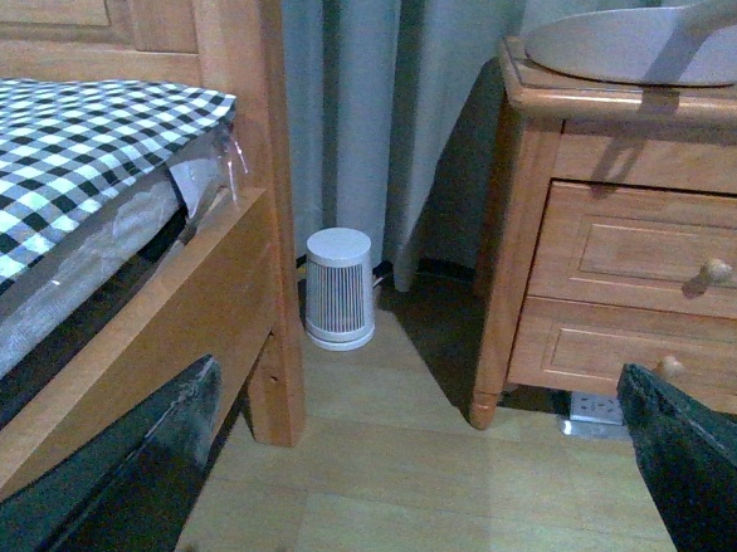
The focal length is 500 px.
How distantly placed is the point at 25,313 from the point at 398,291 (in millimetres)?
857

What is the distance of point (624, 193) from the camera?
507 millimetres

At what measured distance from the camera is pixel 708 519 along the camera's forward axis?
7.7cm

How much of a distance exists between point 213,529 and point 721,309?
2.174 feet

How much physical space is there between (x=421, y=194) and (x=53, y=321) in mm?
740

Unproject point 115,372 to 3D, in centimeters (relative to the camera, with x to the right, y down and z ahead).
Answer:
(-13.9, 5.3, 27.6)

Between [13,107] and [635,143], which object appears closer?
[13,107]

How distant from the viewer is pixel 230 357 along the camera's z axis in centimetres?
42.7

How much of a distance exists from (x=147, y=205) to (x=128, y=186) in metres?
0.029

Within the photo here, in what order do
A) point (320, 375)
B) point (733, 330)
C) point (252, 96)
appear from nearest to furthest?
point (252, 96)
point (733, 330)
point (320, 375)

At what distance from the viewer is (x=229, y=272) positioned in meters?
0.420

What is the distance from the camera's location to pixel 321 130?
3.056ft

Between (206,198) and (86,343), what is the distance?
169 millimetres

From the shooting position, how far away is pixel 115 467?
0.072m

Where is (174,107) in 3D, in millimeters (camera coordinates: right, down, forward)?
(-150, -130, 386)

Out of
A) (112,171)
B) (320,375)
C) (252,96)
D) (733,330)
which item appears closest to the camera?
(112,171)

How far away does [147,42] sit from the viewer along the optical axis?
447 millimetres

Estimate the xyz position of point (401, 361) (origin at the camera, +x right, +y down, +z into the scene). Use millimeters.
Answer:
(60, 152, 898)

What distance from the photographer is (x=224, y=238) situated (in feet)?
1.339

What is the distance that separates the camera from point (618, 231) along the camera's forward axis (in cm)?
53.0

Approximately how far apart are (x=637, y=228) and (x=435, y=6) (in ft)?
1.527

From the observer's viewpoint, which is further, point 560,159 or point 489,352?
point 489,352
